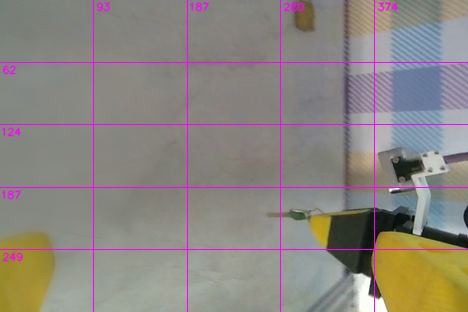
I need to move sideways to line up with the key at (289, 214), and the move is 5 in right.
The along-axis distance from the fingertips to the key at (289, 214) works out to 12 in.
